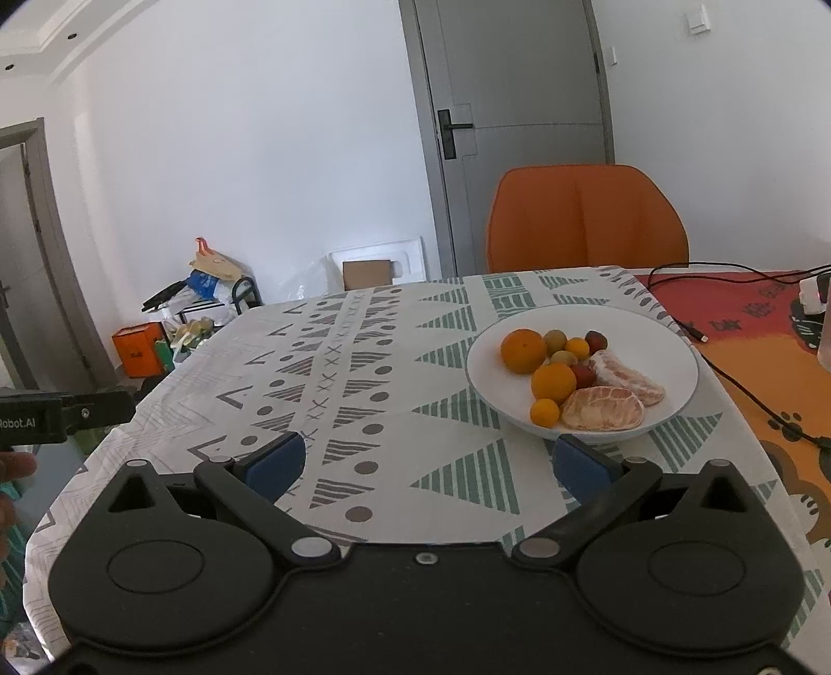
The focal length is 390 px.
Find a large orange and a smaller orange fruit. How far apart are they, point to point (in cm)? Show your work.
Large orange: pixel (523, 350), depth ~ 34.8 cm
Smaller orange fruit: pixel (544, 411), depth ~ 28.3 cm
Offset in the image plane ~ 4.6 cm
Depth offset = 34.8 - 28.3 = 6.5 cm
Straight-line distance = sqrt(offset in the image plane**2 + depth offset**2) = sqrt(4.6**2 + 6.5**2) = 8.0 cm
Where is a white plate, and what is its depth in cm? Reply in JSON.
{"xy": [644, 345], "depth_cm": 33.6}
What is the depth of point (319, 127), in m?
1.57
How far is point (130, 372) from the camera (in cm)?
213.9
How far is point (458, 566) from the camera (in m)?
0.05
